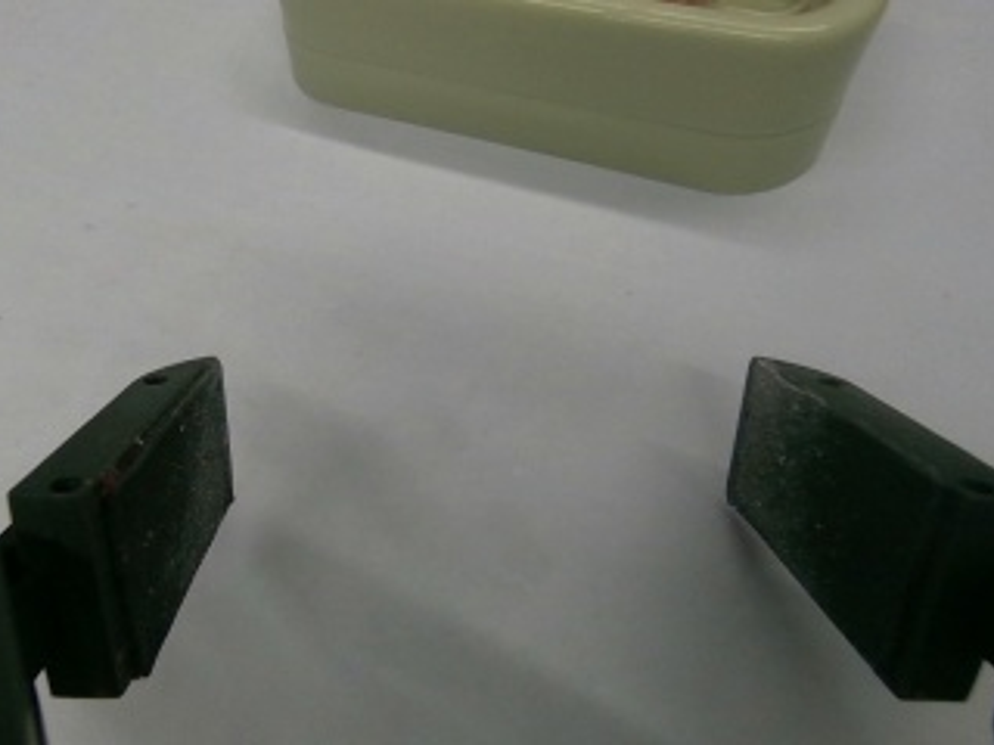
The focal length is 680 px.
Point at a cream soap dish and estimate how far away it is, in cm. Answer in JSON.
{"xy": [582, 72], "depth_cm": 12.6}
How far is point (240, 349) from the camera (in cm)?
12.7
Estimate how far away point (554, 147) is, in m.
0.142
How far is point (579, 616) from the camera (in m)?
0.098
